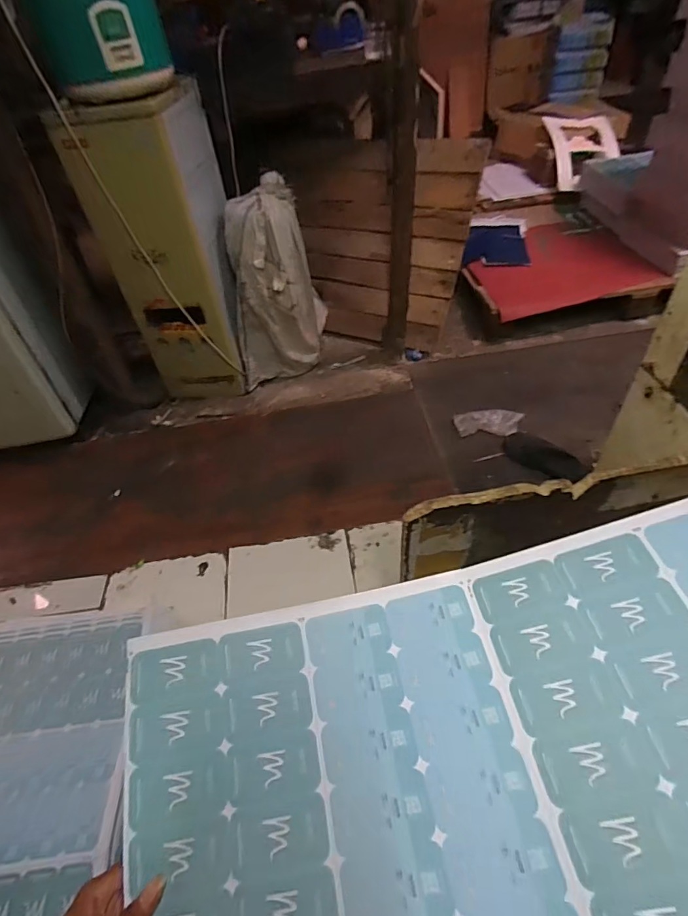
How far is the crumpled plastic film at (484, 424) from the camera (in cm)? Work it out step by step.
Endpoints: (452, 420), (523, 418)
Physical span ≈ 21.0 cm
Apparent span = √((523 − 452)² + (420 − 418)²) = 71 px
Focal length ≈ 470 px
Distance = focal length × physical span ÷ apparent span = 470 × 21.0 ÷ 71 = 139.0 cm
